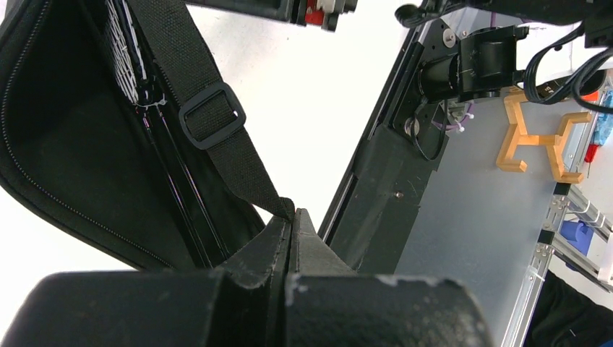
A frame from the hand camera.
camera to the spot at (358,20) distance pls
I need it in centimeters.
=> Looks like 42.8 centimeters.
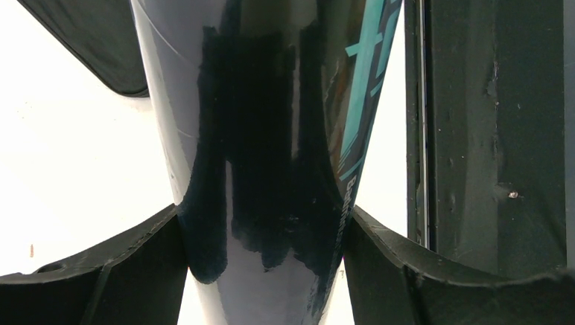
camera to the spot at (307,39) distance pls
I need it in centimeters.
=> Looks like 7.2 centimeters.
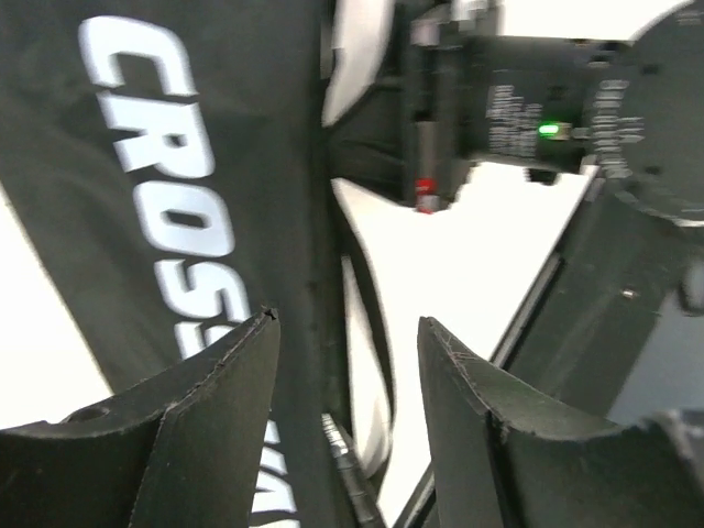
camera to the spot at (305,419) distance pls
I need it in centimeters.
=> Looks like 33.8 centimeters.
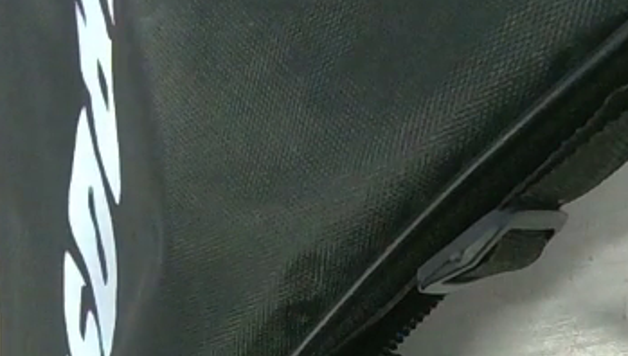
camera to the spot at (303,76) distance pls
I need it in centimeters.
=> Looks like 12.8 centimeters.
